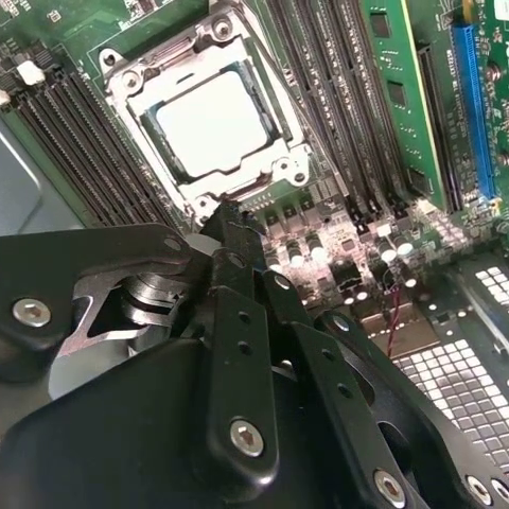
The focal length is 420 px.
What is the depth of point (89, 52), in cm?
18.8
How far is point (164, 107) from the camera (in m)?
0.194
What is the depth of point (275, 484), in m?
0.065
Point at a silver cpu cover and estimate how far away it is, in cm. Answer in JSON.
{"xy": [204, 106], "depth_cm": 19.4}
